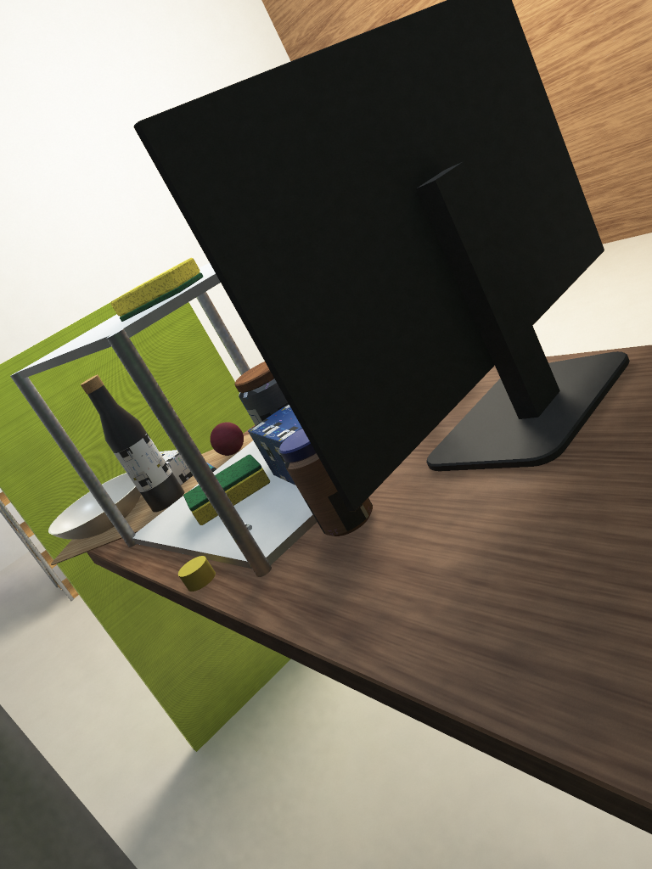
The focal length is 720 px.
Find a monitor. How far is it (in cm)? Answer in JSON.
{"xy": [397, 239], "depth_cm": 68.8}
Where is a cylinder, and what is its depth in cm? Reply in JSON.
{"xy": [196, 574], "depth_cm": 82.4}
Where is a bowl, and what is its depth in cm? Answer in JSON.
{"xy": [92, 508], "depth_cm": 128.7}
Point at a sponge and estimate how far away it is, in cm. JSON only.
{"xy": [233, 484], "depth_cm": 97.0}
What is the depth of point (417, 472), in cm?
82.3
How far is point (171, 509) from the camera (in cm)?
109.2
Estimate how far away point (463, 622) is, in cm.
55.2
